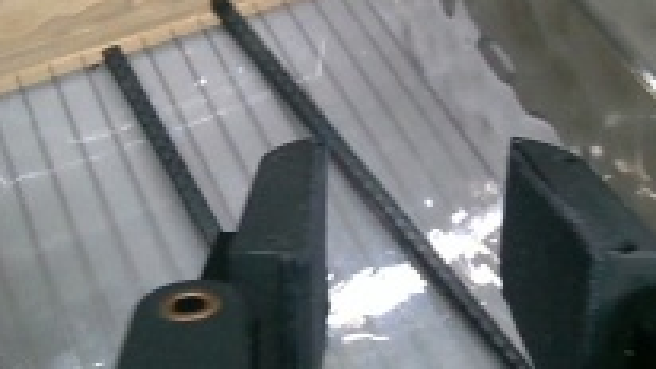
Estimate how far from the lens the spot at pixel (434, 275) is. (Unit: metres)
0.197 m
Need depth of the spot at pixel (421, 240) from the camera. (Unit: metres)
0.202 m
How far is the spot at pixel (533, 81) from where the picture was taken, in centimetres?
18.3 cm
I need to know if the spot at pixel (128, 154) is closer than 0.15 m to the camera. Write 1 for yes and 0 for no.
0
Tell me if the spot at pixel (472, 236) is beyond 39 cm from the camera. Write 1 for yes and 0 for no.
0
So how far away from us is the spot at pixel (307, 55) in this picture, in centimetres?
23.3 cm
